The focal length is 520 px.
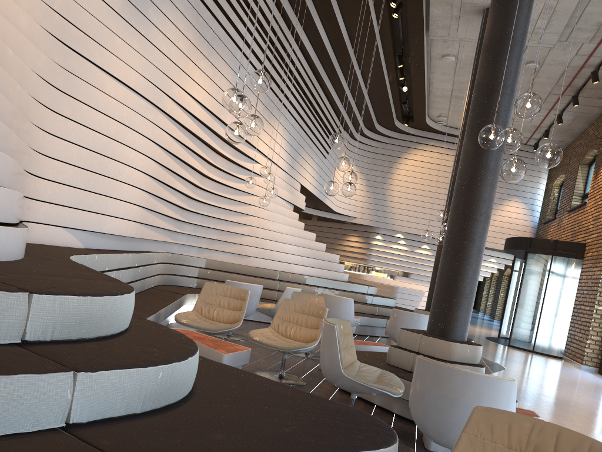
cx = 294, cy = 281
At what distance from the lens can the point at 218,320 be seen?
5.55 meters

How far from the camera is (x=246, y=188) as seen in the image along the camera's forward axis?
892cm

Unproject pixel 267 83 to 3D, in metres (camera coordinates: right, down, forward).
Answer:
(-0.20, -1.46, 3.81)

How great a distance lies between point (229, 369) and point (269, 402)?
1.76 feet

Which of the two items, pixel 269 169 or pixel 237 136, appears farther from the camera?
pixel 269 169

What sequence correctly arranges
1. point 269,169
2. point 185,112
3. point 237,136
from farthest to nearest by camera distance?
1. point 269,169
2. point 185,112
3. point 237,136

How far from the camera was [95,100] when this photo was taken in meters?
4.60

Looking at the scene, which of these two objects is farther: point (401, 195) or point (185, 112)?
point (401, 195)

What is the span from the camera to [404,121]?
52.3 feet

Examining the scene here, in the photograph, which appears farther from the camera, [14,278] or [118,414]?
[14,278]

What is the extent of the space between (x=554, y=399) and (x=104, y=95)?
634cm

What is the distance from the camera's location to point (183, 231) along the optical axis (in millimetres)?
8309

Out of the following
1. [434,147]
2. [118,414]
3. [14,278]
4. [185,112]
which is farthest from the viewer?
[434,147]

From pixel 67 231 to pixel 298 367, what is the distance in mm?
2756

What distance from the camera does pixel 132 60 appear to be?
197 inches

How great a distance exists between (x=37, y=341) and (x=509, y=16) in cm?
477

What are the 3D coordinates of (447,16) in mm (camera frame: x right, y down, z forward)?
(2760, -4820, 9404)

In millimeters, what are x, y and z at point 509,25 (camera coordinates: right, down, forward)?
(1914, -2293, 4628)

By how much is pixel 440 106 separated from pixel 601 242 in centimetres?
590

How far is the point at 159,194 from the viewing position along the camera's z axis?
633cm

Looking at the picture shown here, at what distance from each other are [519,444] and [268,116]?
26.0ft

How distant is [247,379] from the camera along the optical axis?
2518 mm

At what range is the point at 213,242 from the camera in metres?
8.99
